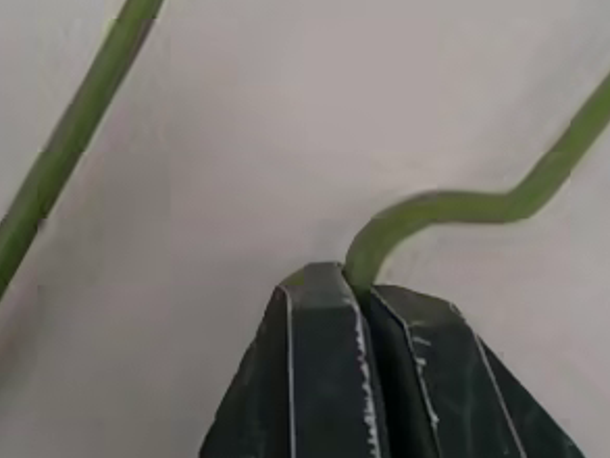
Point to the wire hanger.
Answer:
(21, 225)

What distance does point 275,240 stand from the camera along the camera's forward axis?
11.2cm

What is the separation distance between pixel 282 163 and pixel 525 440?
61 millimetres

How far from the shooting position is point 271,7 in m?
0.122

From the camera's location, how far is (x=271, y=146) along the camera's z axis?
4.54 inches

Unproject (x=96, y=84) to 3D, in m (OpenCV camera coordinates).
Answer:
(-0.028, -0.019, 0.110)

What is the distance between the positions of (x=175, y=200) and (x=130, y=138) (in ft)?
0.034

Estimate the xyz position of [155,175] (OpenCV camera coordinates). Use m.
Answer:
(-0.020, -0.007, 0.109)

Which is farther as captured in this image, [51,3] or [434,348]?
[51,3]

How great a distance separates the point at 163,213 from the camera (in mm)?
107

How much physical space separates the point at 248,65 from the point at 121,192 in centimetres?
2.7

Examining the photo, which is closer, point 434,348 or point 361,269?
point 434,348

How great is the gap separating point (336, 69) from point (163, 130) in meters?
0.029

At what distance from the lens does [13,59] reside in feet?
0.354

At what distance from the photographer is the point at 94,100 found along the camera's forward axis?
10.9 centimetres

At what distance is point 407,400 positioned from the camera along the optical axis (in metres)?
0.068

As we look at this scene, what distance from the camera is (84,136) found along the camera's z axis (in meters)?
0.107

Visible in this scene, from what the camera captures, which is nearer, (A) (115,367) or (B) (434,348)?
(B) (434,348)
